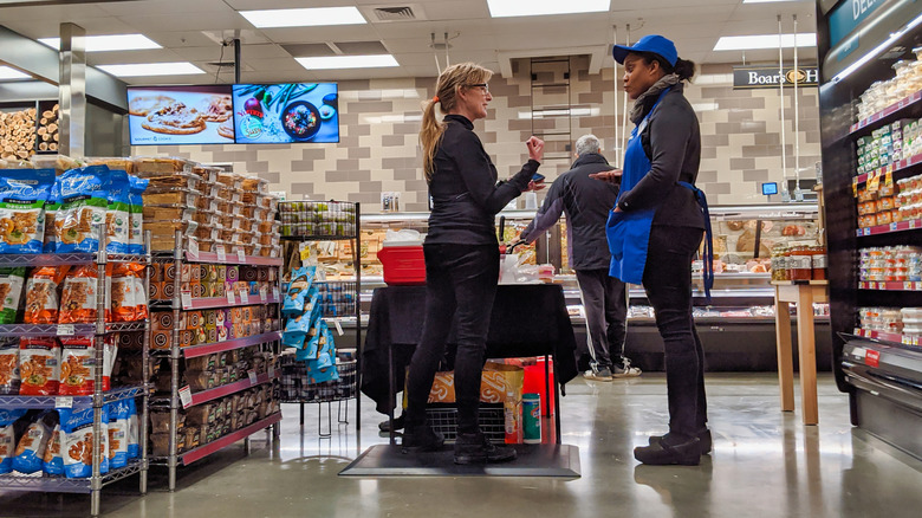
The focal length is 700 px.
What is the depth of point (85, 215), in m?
2.725
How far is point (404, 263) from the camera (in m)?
3.570
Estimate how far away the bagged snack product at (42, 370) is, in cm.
270.7
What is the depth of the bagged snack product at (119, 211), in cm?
279.9
